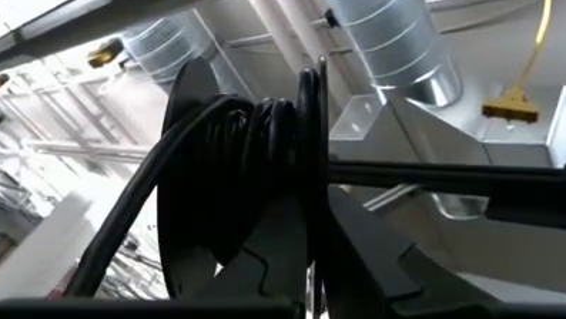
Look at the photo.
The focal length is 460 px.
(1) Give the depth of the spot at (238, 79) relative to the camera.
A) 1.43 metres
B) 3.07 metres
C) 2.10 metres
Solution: B) 3.07 metres
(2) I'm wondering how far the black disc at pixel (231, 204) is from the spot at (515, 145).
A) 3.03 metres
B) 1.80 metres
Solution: B) 1.80 metres
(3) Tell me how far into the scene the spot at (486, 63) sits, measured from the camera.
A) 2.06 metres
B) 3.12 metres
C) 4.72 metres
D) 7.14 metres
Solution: A) 2.06 metres
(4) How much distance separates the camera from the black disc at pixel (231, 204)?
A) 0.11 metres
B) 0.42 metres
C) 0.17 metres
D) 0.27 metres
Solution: A) 0.11 metres
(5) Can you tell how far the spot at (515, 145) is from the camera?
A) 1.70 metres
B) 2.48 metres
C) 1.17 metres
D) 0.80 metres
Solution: A) 1.70 metres
